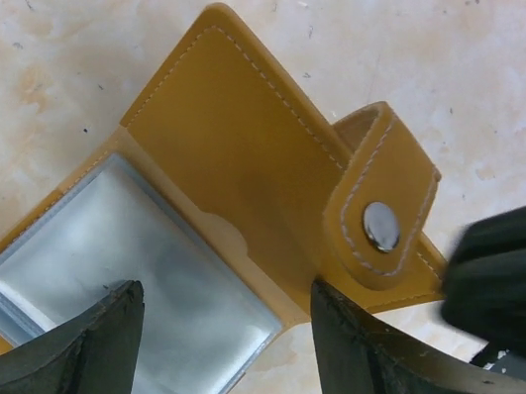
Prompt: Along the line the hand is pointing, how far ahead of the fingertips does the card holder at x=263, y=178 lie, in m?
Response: 0.011 m along the approach axis.

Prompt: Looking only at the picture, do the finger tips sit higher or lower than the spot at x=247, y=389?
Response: In the picture, the finger tips appear higher than the spot at x=247, y=389.

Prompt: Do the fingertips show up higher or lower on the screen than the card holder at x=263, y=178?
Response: In the image, the fingertips appear lower than the card holder at x=263, y=178.

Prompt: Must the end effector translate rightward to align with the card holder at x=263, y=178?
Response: Yes.

